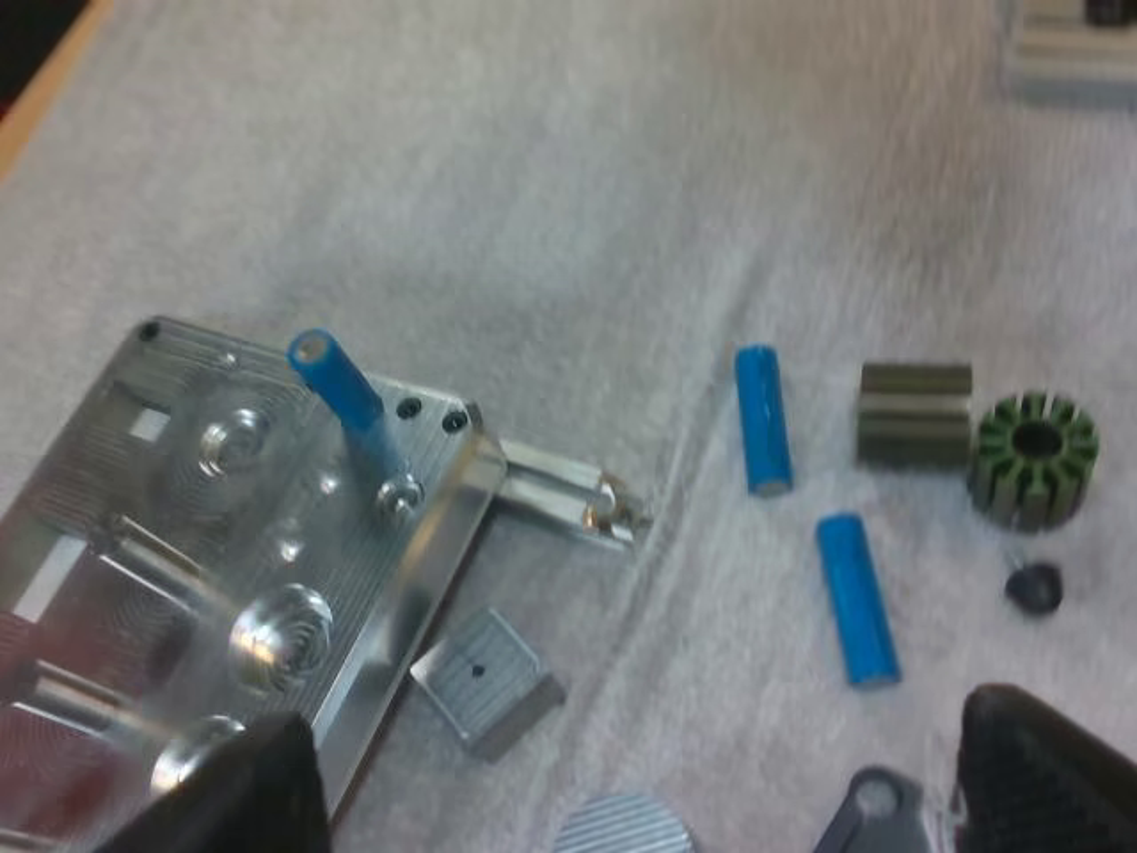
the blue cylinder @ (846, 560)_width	0.017 metres
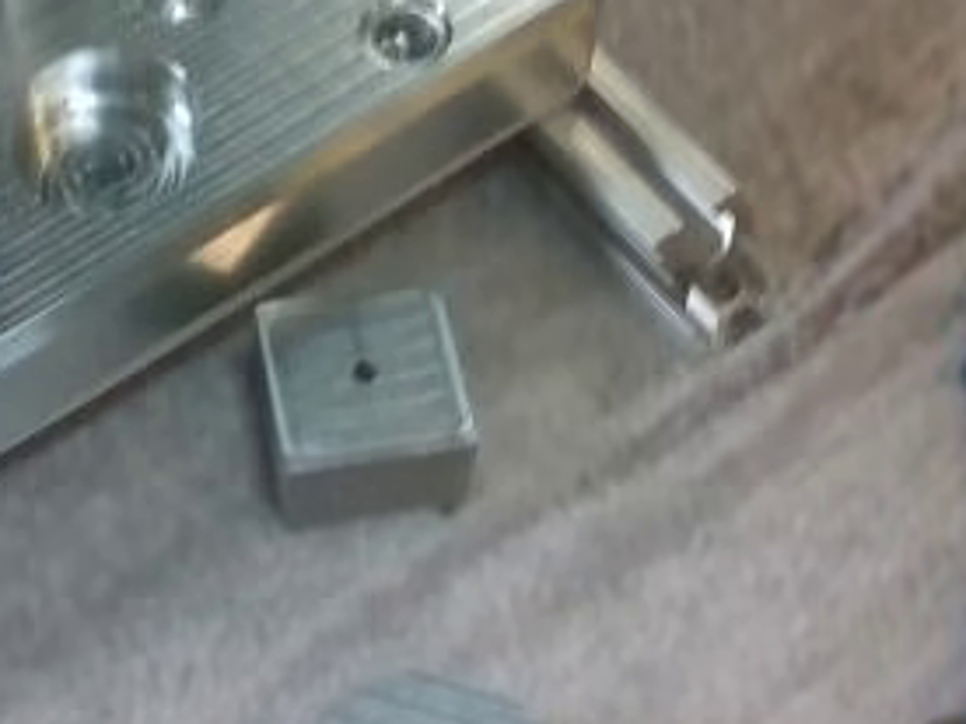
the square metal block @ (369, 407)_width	0.041 metres
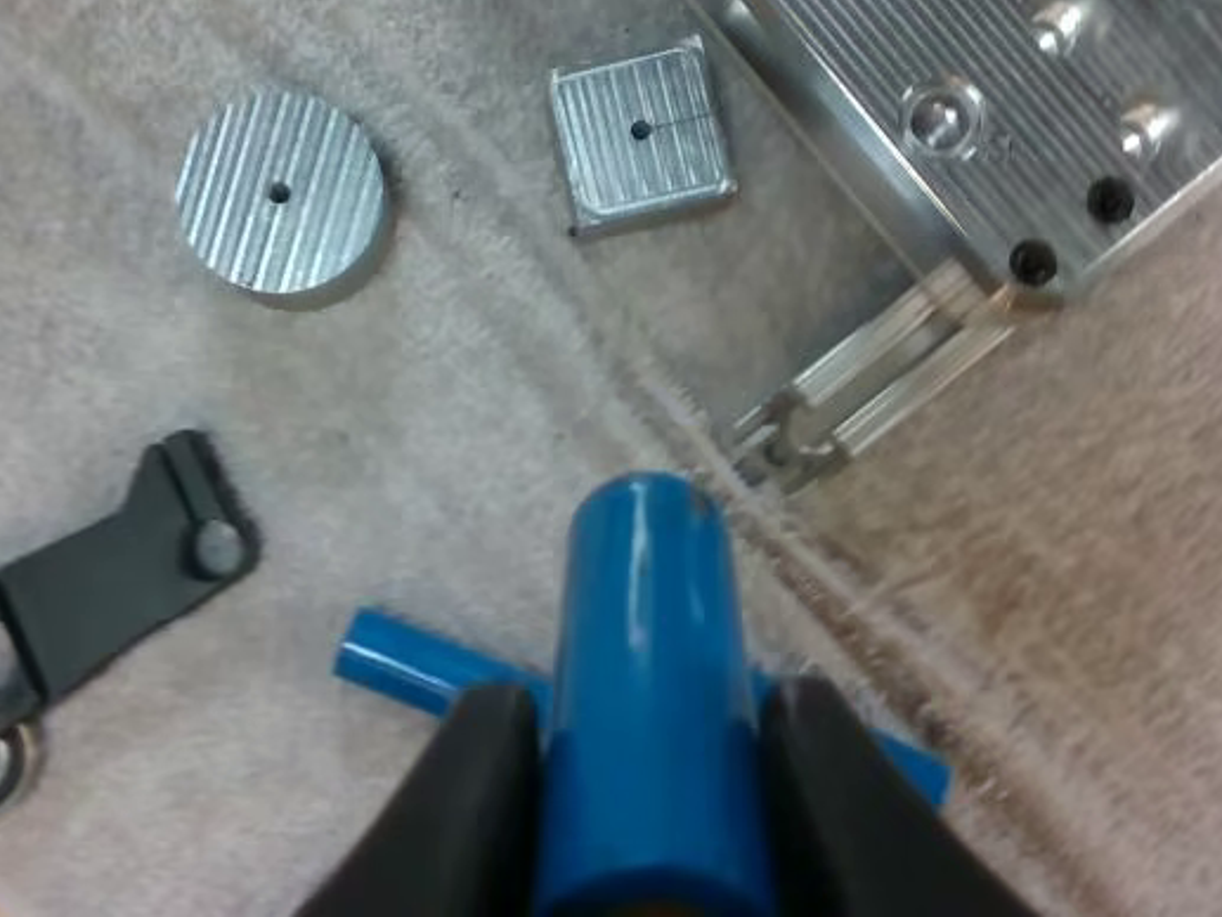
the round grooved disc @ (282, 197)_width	0.051 metres
